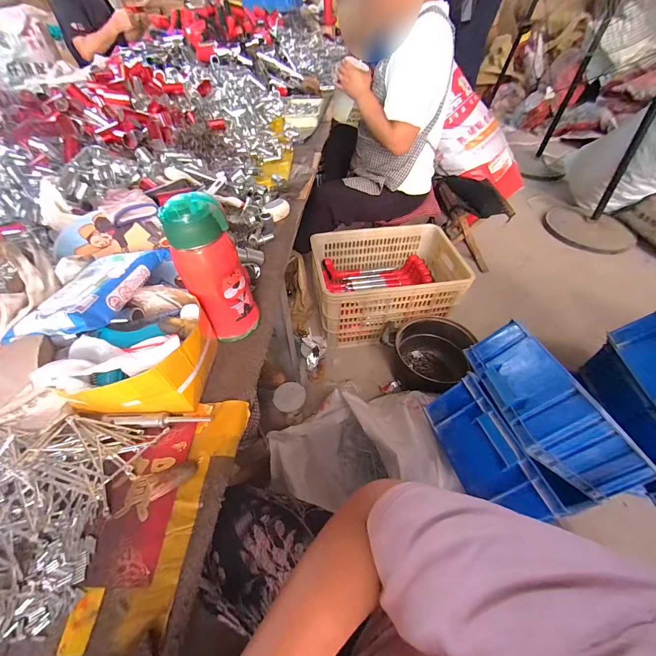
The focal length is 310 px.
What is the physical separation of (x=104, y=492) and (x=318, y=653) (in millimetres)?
267

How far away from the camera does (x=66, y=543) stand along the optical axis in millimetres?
312

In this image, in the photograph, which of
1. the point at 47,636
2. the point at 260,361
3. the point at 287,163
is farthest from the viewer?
the point at 287,163

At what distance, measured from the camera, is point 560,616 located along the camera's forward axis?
0.146m

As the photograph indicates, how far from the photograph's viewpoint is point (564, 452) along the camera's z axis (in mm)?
595

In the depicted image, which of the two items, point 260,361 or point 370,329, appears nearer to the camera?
point 260,361

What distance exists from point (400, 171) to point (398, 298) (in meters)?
0.505

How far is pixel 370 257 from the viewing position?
4.322 feet

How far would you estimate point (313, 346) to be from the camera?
3.108 ft

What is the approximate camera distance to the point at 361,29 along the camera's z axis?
1.124 meters

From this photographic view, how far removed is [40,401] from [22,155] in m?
0.624

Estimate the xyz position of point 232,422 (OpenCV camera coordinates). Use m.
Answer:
(-0.121, 0.120, 0.393)

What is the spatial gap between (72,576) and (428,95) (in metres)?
1.297

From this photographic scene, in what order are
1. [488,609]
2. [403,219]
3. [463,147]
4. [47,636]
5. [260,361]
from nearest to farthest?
[488,609] < [47,636] < [260,361] < [403,219] < [463,147]

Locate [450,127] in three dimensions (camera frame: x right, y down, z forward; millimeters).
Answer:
(604, -989, 1528)

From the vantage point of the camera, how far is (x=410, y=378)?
0.961 metres

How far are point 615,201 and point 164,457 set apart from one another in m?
2.340

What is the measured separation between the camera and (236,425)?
0.393 m

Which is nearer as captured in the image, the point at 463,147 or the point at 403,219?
the point at 403,219

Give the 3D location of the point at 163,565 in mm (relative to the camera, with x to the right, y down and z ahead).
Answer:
(-160, 230, 301)

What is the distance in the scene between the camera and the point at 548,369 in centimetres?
62.1

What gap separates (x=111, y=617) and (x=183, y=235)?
1.234 feet

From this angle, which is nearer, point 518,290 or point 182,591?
point 182,591
